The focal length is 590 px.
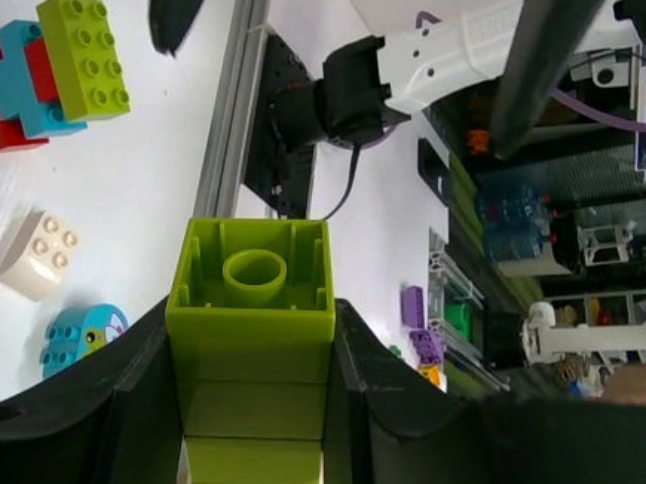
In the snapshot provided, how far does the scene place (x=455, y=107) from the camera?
4392 mm

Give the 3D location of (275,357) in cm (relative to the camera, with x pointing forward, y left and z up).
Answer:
(11.6, 1.0, -2.3)

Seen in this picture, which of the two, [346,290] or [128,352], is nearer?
[128,352]

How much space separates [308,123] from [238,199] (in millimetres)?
114

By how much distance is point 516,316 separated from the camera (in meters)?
1.170

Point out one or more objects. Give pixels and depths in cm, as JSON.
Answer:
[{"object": "cream lego", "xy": [37, 254], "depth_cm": 34.2}, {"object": "teal-and-pink lego", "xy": [82, 337], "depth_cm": 34.9}]

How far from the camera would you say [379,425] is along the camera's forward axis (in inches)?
2.70

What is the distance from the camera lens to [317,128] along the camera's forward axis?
1.940 ft

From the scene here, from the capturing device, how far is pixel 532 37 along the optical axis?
0.119m

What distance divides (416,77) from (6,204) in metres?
0.344

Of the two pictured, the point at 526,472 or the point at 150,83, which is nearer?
the point at 526,472

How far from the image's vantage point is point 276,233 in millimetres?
133

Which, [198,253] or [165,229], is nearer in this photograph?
[198,253]

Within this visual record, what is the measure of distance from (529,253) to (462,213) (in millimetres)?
668

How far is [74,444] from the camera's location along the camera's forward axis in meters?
0.063

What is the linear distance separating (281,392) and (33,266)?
0.275 m

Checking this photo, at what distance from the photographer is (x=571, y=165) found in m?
4.294

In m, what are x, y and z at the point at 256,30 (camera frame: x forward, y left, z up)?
(0.619, 0.072, 0.226)
